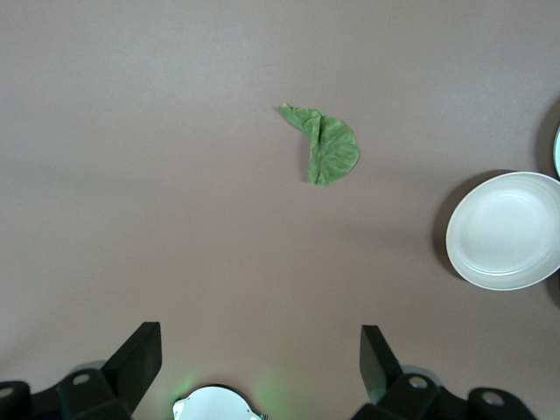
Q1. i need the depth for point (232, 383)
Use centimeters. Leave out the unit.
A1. 69.4

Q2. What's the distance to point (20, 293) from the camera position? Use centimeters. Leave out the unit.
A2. 67.6

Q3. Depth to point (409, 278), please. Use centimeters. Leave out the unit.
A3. 59.4

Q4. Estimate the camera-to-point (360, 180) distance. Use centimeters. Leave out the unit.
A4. 55.2

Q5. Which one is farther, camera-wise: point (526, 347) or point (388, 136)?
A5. point (526, 347)

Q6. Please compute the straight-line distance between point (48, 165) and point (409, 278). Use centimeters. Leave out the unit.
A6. 66.6

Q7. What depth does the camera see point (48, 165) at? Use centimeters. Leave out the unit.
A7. 59.3

